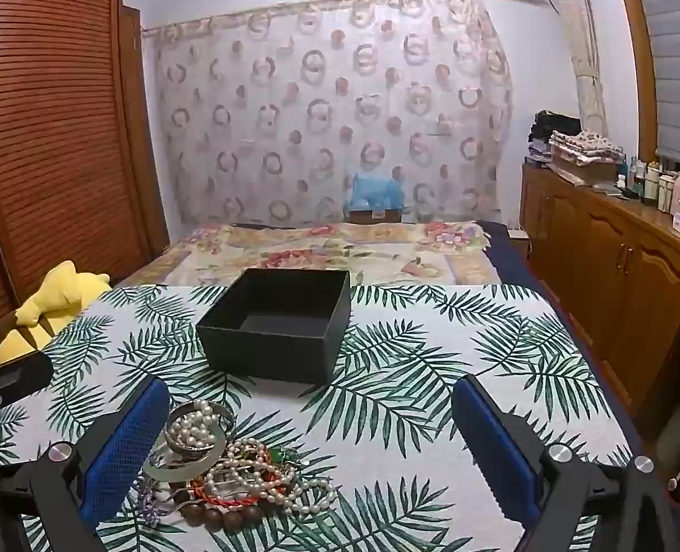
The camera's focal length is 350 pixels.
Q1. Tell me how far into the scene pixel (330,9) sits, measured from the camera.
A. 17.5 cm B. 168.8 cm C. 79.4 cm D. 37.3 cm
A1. B

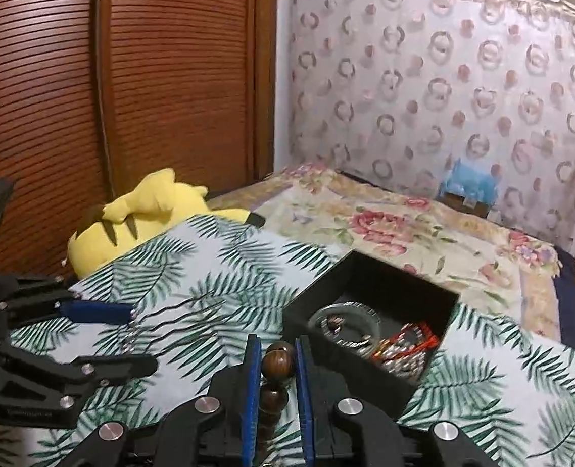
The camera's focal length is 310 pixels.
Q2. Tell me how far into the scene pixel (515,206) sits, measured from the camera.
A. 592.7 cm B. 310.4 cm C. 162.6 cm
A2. C

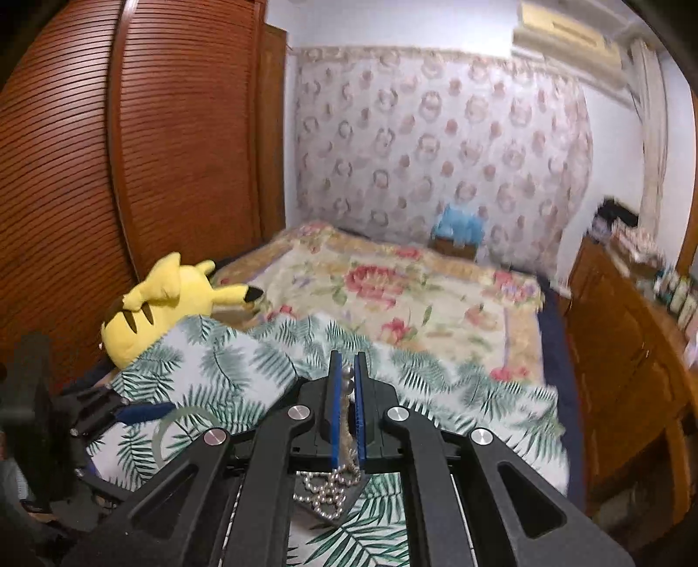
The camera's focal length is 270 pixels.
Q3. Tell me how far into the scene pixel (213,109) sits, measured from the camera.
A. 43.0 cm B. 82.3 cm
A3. B

